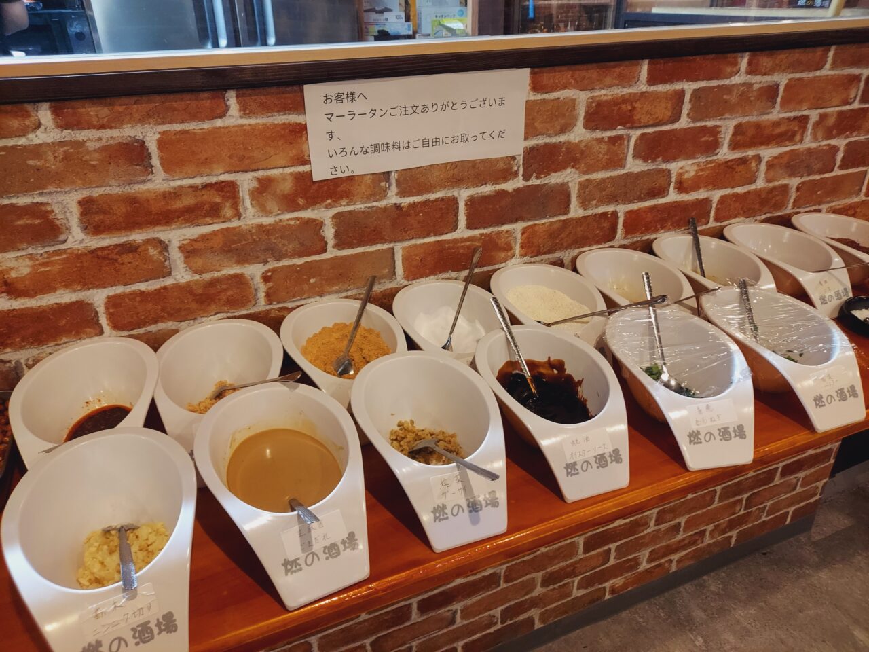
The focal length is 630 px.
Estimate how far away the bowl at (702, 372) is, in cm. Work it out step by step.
Opposite edges: (647, 307), (739, 465)
Physical span across the line of sight ~ 21.9 cm
Apparent span = sqrt((739 - 647)**2 + (465 - 307)**2) = 183 px
Distance from the camera = focal length * physical span / apparent span = 630 * 21.9 / 183 = 75.4 cm
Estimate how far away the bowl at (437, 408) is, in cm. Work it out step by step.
Opposite edges: (392, 354), (501, 534)
Physical span across the line of sight ~ 20.9 cm
Apparent span = sqrt((501 - 392)**2 + (534 - 354)**2) = 210 px
Distance from the camera = focal length * physical span / apparent span = 630 * 20.9 / 210 = 62.7 cm
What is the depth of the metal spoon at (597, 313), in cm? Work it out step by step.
Opposite edges: (546, 326), (667, 298)
Physical span across the line of sight ~ 16.5 cm
Apparent span = sqrt((667 - 546)**2 + (326 - 298)**2) = 124 px
Distance from the camera = focal length * physical span / apparent span = 630 * 16.5 / 124 = 83.8 cm
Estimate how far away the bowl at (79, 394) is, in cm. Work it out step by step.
Opposite edges: (9, 419), (158, 364)
Physical span across the line of sight ~ 17.6 cm
Apparent span = sqrt((158 - 9)**2 + (419 - 364)**2) = 159 px
Distance from the camera = focal length * physical span / apparent span = 630 * 17.6 / 159 = 69.7 cm
